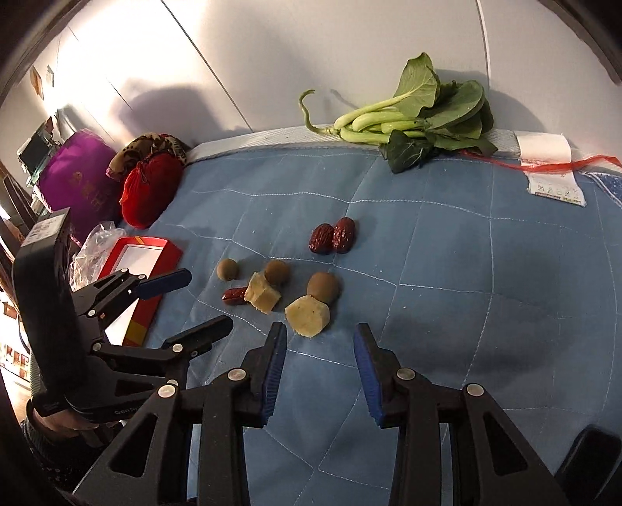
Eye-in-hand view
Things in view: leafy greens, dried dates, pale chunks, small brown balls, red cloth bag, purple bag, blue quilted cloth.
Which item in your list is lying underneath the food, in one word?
Cloth
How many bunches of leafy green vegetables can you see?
There is one bunch of leafy greens.
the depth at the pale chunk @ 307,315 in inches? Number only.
6.3
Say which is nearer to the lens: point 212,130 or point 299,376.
point 299,376
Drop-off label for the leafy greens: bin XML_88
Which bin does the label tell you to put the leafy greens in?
Bin XML_88
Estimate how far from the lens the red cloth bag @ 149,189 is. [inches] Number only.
13.7
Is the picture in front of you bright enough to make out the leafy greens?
Yes, the scene is well lit and the greens are easy to make out.
